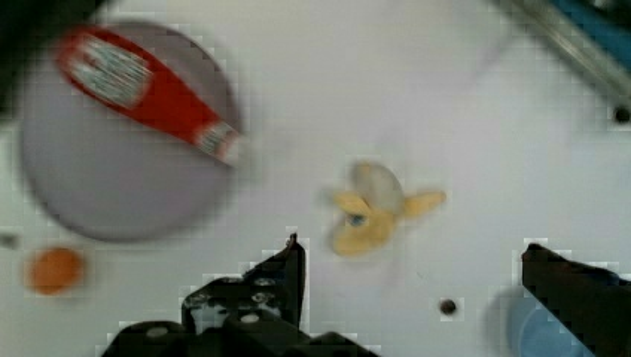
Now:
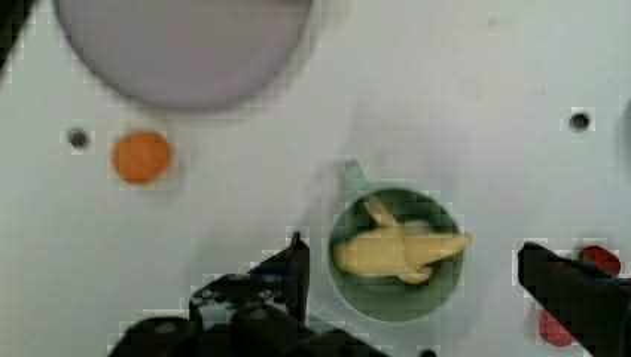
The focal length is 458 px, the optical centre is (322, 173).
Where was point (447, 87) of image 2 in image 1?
out of view
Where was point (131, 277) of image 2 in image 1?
[252, 71]
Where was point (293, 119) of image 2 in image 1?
out of view
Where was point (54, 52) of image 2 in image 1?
out of view
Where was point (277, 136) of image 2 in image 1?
out of view
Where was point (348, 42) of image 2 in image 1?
out of view
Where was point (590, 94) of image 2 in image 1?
out of view
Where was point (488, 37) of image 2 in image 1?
out of view
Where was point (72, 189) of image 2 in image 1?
out of view
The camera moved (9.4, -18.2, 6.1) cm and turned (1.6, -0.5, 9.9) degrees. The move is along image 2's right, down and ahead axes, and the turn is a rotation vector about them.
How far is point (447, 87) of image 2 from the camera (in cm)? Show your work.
Match in image 1: out of view, so can't triangulate
Depth by eye: about 45.6 cm
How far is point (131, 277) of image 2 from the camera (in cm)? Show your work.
Match in image 1: (252, 71)
Lens distortion: small
Corrected for the turn = (252, 71) rotated by (-1.6, 0.5, -9.9) degrees = (241, 98)
Shift in y = 98 - 277 = -179 px
Pixels from centre = 98 - 173 = -75 px
Depth = (focal length * move down - pixels from centre * move ahead) / shift = (458 * (-18.2) - (-75) * 6.1) / (-179) = (-8335.6 - (-457.5)) / (-179) = -7878.1 / (-179) = 44.0 cm
